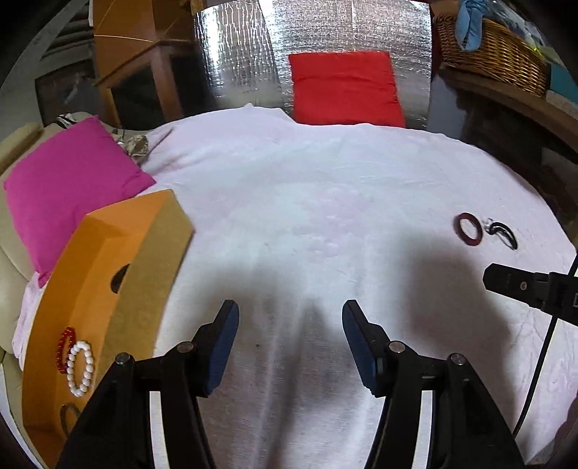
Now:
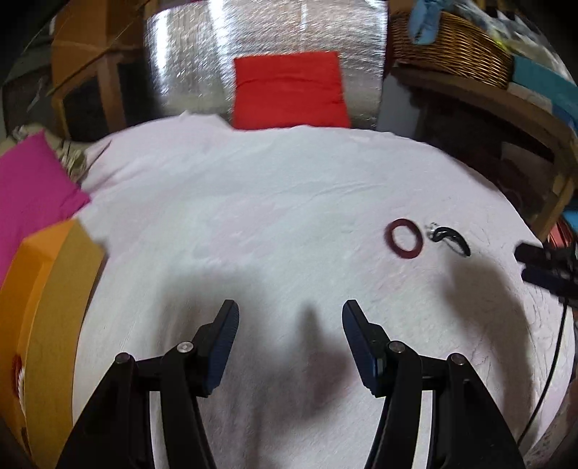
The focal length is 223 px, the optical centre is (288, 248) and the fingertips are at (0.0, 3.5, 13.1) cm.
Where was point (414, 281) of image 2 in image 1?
[478, 264]
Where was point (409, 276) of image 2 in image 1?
[474, 260]
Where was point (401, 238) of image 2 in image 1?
[466, 229]
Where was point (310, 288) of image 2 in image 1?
[403, 267]
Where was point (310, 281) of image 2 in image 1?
[403, 260]
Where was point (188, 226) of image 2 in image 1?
[280, 208]
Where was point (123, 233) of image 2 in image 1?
[210, 211]
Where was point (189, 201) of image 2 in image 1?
[274, 186]
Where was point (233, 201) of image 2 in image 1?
[321, 188]
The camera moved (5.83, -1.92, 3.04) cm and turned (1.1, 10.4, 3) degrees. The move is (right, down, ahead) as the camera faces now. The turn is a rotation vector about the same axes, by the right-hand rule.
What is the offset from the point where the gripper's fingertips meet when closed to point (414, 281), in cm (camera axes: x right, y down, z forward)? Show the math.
Same point in image 1: (478, 264)
Lens distortion: too large to triangulate
Estimated depth ~ 18.3 cm
Right of the camera ~ 11.9 cm
Down from the camera ~ 3.1 cm
Offset = (right, down, depth) - fingertips = (11.9, 3.1, 18.3) - (0.0, 3.5, 13.1) = (11.9, -0.4, 5.2) cm
Between the fingers? no
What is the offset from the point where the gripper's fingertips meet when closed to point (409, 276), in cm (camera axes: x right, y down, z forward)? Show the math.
Same point in image 1: (474, 260)
Lens distortion: too large to triangulate
Estimated depth ~ 18.8 cm
Right of the camera ~ 11.5 cm
Down from the camera ~ 2.6 cm
Offset = (right, down, depth) - fingertips = (11.5, 2.6, 18.8) - (0.0, 3.5, 13.1) = (11.5, -0.9, 5.7) cm
Between the fingers? no
